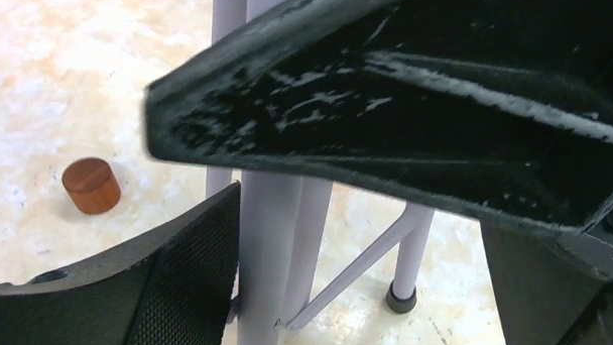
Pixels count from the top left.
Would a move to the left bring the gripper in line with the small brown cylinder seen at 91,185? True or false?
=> true
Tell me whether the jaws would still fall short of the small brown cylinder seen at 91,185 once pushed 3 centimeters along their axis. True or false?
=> true
